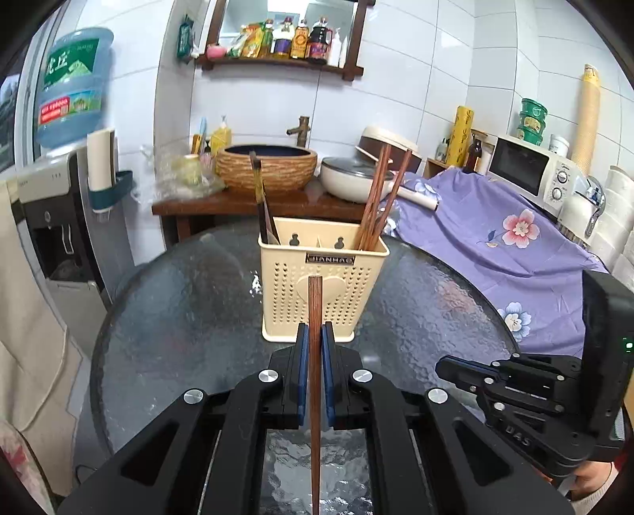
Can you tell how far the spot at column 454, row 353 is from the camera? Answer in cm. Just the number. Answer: 34.6
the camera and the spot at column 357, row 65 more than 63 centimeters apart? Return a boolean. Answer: true
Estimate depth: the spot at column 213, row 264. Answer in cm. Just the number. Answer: 45.8
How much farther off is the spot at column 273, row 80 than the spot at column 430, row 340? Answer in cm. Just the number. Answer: 50.2
